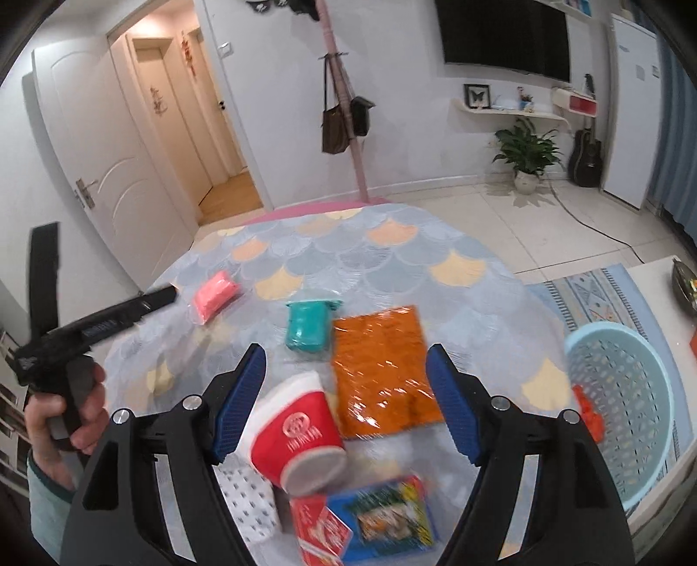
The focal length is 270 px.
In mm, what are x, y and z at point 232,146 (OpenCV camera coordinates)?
(-1388, -1631, 2695)

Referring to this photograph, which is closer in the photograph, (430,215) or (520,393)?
(520,393)

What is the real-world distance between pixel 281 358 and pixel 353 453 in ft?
0.351

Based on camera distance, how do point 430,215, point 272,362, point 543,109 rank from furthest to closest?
point 543,109, point 430,215, point 272,362

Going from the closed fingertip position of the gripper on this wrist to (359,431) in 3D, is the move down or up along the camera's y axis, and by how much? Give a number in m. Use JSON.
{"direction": "down", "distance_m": 0.067}

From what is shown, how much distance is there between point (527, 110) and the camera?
1.235 m

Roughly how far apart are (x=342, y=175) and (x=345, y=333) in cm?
162.4

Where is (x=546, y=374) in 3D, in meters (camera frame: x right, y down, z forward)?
(0.160, 0.074, 0.163)

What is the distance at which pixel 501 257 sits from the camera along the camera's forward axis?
1.205 metres

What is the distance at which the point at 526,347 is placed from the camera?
0.604ft

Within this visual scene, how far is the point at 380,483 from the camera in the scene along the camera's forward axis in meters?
0.133

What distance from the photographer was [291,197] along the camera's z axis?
177.8 centimetres

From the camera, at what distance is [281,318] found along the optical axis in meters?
0.264

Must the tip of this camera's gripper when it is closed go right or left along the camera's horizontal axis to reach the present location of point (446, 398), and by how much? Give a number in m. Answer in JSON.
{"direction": "right", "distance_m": 0.035}

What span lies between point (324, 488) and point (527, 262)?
1386 millimetres

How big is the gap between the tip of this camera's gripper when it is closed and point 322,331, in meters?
0.089

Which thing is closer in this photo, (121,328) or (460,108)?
(121,328)

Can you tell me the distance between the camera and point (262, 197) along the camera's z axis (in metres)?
1.763

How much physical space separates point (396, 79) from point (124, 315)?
1678 mm

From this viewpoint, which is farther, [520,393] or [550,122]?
[550,122]

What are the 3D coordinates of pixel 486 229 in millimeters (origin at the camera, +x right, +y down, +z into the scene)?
(786, -306, 1363)

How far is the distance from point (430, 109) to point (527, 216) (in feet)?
2.956

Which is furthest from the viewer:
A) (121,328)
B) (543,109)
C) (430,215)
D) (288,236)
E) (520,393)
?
(543,109)

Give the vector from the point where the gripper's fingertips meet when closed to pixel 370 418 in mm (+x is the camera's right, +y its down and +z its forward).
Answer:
(14, 59, 43)

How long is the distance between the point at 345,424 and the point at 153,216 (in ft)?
6.558

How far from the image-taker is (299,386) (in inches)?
7.35

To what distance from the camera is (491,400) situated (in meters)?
0.072
